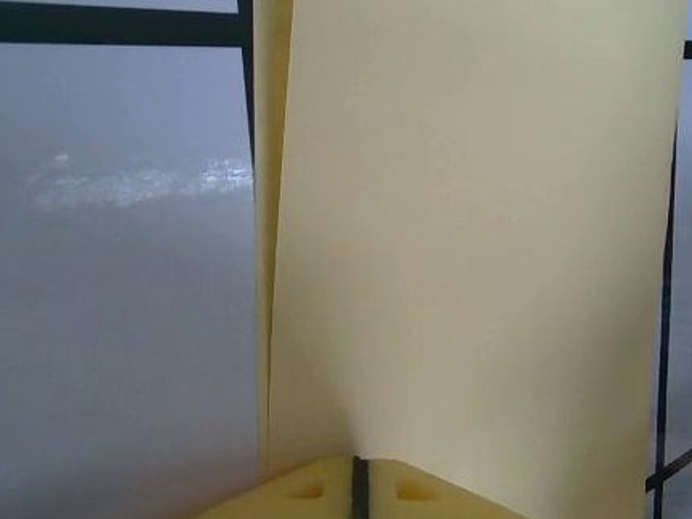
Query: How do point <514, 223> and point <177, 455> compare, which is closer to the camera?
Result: Point <177, 455>.
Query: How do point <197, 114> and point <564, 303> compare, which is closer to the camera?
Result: Point <197, 114>.
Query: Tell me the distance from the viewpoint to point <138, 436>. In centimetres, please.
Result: About 7.6 centimeters.
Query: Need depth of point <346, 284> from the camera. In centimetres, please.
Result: About 9.1 centimeters.
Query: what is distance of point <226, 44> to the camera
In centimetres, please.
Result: About 7.6 centimeters.
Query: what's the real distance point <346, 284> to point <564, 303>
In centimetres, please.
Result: About 5.3 centimeters.
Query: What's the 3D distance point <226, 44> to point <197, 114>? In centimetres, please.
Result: About 0.9 centimeters.
